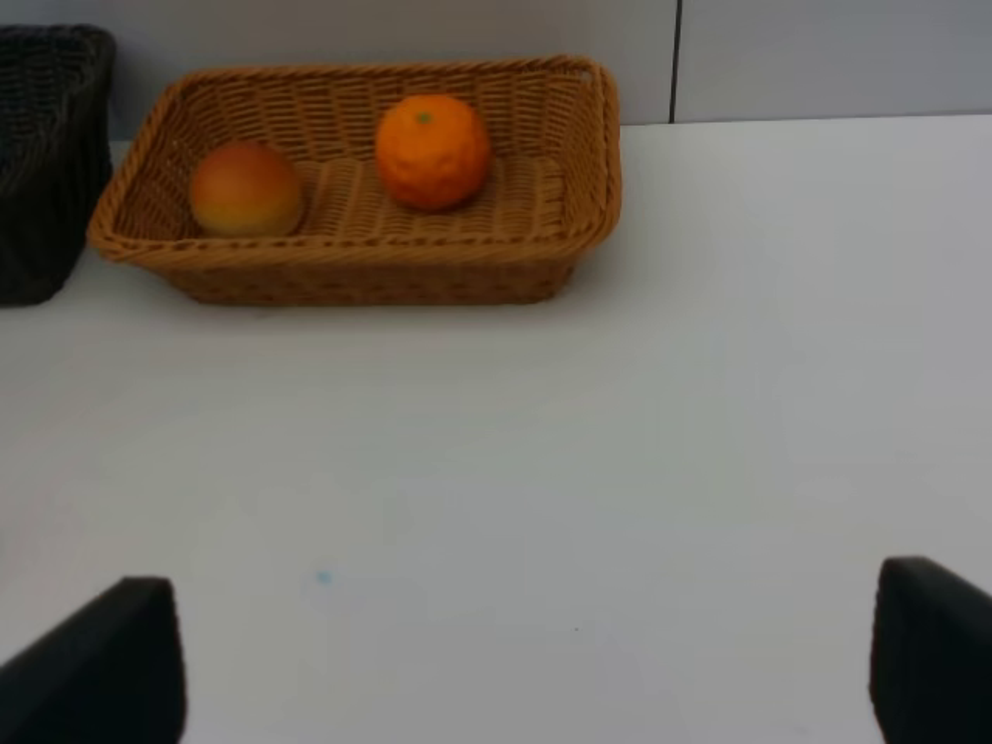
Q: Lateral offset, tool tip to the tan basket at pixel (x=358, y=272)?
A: 6.7 cm left.
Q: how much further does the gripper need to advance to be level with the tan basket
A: 40.2 cm.
